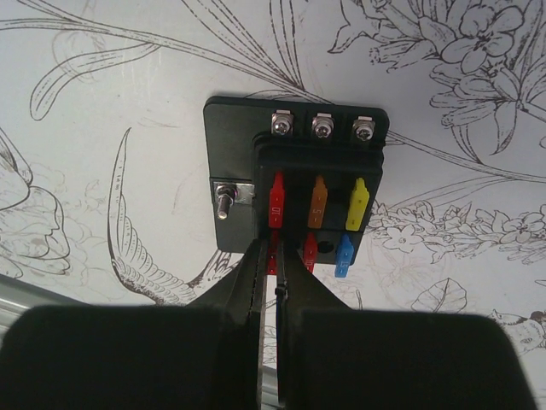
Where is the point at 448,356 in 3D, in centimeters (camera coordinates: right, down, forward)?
(1.6, 1.4, 3.2)

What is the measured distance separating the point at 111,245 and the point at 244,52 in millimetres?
136

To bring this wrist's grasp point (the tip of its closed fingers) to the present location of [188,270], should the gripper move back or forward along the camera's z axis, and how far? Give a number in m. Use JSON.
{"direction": "forward", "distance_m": 0.054}

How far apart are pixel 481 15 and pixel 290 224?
0.314 feet

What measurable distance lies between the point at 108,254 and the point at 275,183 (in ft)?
0.421

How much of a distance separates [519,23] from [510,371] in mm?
118

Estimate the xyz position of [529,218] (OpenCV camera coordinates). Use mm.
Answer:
(122, 5, 159)

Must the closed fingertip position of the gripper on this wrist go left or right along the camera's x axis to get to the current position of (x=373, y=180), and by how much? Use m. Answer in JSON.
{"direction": "right", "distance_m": 0.042}

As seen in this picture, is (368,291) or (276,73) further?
(368,291)

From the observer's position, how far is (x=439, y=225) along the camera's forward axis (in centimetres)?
16.6

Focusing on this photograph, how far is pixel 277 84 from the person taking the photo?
12.3cm

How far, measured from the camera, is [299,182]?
4.98 inches

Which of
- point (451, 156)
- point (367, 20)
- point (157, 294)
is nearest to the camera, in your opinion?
point (367, 20)

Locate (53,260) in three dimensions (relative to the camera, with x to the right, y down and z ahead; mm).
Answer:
(-137, 33, 204)

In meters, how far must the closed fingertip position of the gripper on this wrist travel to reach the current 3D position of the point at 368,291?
0.092

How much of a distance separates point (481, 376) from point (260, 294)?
62 mm

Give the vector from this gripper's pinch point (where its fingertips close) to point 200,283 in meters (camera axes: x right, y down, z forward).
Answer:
(-0.042, 0.030, 0.062)

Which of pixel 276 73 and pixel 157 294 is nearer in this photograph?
pixel 276 73

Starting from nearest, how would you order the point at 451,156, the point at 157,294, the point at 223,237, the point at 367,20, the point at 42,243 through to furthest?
the point at 367,20
the point at 451,156
the point at 223,237
the point at 42,243
the point at 157,294

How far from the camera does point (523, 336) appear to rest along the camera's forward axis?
232 mm

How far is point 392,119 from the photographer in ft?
0.425

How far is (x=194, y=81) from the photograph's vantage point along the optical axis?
12.4cm

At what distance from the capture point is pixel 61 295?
9.18 inches

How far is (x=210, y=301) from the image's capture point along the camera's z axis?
8.0cm

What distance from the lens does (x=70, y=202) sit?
0.170 meters

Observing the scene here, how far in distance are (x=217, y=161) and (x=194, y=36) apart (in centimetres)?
4.8
